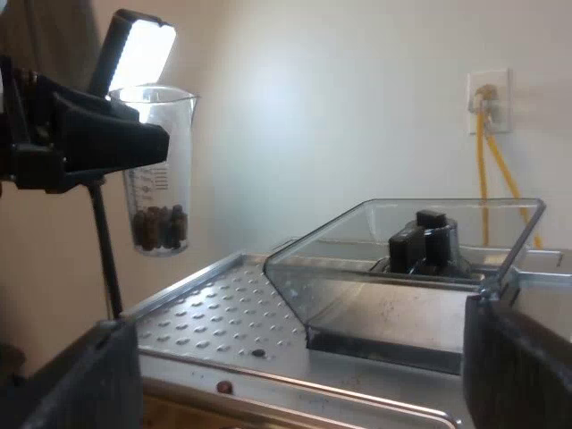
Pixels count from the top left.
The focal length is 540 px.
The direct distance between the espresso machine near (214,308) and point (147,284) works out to 126 centimetres.
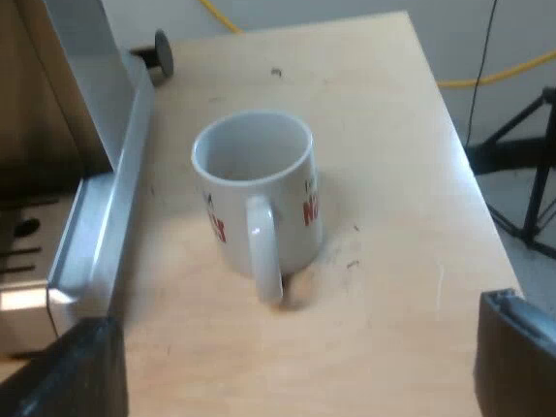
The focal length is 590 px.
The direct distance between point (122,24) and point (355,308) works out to 96 centimetres.
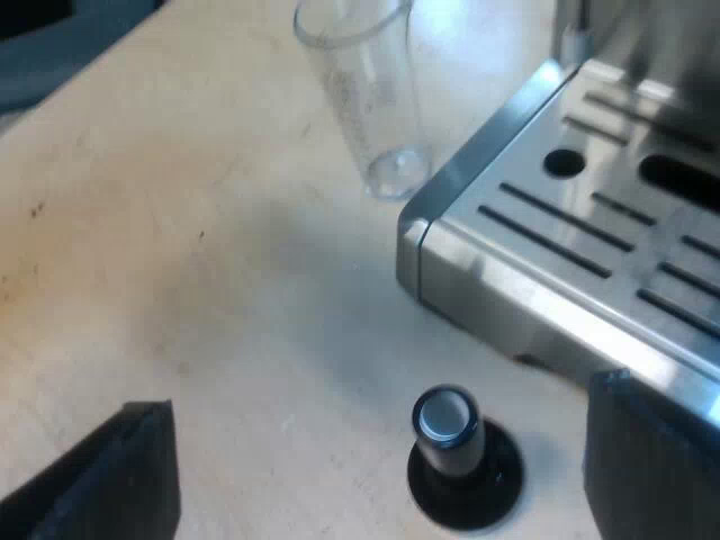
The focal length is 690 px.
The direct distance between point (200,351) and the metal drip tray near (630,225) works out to 23 centimetres.
